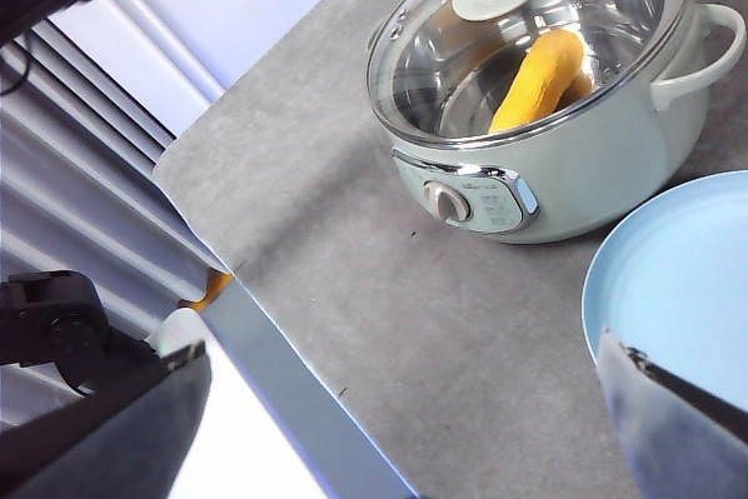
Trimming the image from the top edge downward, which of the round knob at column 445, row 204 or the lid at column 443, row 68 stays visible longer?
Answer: the round knob
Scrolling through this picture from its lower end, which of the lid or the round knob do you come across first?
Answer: the round knob
